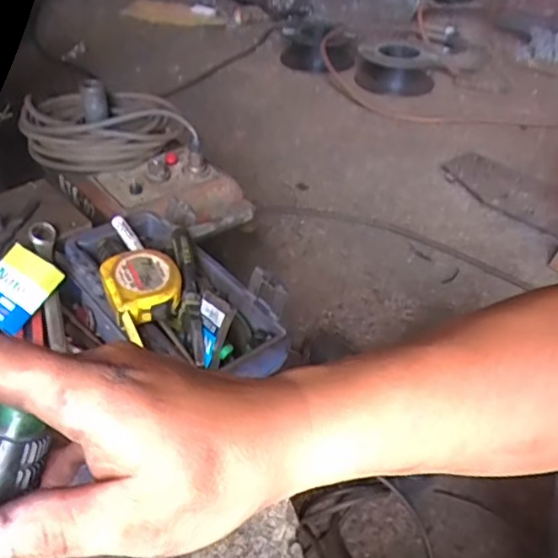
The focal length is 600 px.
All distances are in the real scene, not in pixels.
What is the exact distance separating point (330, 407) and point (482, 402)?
7.4 centimetres

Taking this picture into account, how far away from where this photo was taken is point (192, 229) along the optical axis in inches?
26.38

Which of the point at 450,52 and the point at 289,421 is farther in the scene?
the point at 450,52

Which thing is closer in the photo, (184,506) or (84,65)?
(184,506)

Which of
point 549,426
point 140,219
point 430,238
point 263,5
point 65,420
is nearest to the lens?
point 65,420

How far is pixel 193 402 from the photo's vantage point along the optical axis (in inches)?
8.90

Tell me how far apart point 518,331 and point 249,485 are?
148 millimetres

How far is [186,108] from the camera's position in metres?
1.68

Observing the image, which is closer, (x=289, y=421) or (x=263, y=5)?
(x=289, y=421)

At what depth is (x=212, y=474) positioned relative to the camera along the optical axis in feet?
0.72

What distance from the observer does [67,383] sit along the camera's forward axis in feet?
0.70

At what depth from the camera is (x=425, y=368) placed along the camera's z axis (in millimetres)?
270

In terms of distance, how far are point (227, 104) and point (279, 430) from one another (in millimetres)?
1513

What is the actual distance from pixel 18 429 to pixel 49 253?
45.7 centimetres

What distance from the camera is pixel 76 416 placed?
21.1 cm

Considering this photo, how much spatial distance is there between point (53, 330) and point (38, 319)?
0.078ft

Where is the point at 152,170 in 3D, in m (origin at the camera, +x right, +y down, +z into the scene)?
(-0.181, -0.155, 0.852)

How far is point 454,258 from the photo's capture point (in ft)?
4.03

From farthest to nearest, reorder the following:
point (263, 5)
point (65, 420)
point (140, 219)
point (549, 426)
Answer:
point (263, 5) → point (140, 219) → point (549, 426) → point (65, 420)

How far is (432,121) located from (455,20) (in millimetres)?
586

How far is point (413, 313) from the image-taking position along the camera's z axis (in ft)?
3.71

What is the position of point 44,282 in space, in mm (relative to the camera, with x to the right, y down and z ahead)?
(-231, 4, 588)

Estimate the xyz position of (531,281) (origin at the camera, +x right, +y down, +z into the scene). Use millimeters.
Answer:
(496, 4, 1173)
